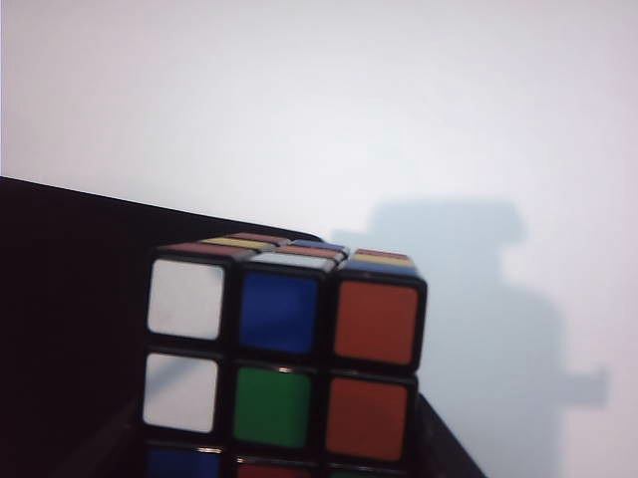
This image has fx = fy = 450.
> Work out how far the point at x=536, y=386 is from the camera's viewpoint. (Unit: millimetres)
247 millimeters, roughly.
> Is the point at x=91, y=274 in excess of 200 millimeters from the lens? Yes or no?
yes
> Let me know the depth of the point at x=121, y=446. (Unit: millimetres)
The depth is 83 millimeters.
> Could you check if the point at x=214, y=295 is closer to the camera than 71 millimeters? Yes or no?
no
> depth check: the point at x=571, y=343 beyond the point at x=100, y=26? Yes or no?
no
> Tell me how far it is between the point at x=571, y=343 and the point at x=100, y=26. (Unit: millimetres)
It's about 363 millimeters.
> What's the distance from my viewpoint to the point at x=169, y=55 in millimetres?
The camera is 308 millimeters from the point at x=169, y=55.
